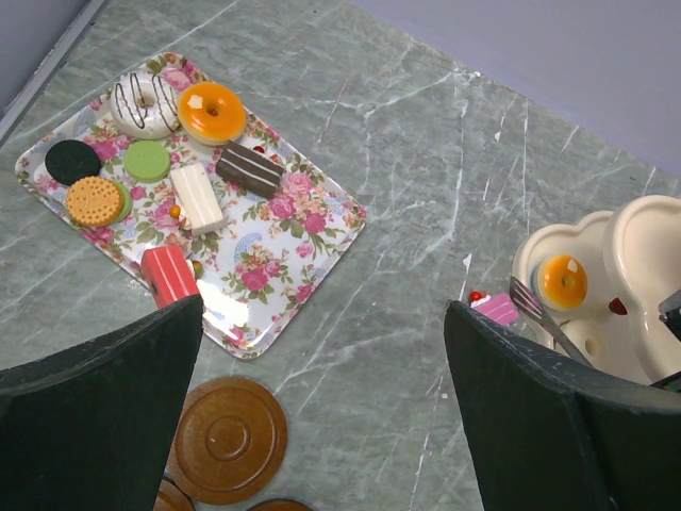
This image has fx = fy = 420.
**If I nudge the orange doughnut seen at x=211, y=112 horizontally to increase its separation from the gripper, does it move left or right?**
left

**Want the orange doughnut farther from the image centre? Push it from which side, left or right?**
right

